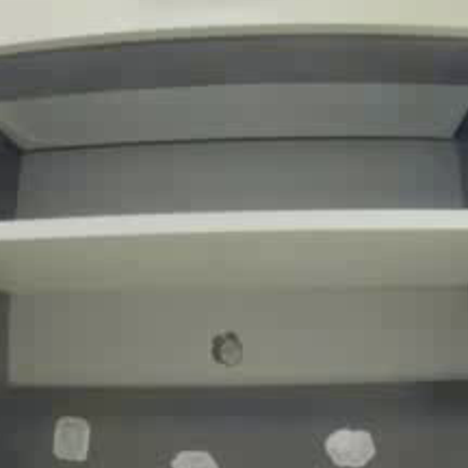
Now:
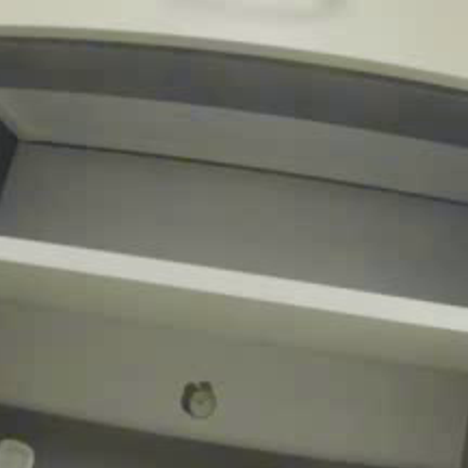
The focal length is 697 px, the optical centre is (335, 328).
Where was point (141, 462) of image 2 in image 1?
[186, 416]
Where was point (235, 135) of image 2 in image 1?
[214, 111]
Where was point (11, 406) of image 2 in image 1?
[60, 387]
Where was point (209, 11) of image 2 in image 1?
[174, 6]
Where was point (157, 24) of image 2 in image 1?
[132, 24]
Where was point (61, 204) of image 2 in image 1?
[71, 197]
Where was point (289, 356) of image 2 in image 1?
[300, 298]
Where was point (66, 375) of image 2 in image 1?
[105, 348]
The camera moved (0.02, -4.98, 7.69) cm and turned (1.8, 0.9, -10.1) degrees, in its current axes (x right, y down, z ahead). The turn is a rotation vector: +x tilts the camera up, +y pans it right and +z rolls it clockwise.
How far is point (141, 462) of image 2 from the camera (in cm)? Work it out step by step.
Same point in image 1: (186, 416)
Lens distortion: too large to triangulate
Depth by eye ≈ 62.2 cm
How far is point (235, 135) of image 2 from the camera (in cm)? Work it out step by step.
Same point in image 1: (214, 111)
Lens distortion: too large to triangulate
Depth by eye ≈ 56.7 cm
